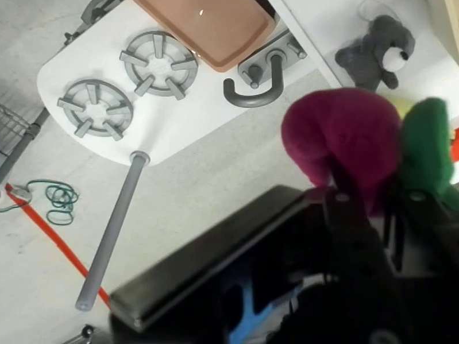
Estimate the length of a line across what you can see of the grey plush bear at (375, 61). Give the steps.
True span: about 5.9 cm
Edge pixels: (353, 81), (410, 31)
Apparent span = sqrt((410 - 353)^2 + (81 - 31)^2) = 76 px
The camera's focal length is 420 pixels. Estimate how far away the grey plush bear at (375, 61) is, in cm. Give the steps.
Depth = focal length * true span / apparent span = 420 * 5.9 / 76 = 32.6 cm
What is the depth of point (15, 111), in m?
1.366
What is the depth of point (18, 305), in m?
2.078
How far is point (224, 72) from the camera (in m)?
0.798
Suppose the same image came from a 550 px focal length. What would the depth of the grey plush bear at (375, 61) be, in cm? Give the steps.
Depth = focal length * true span / apparent span = 550 * 5.9 / 76 = 42.7 cm
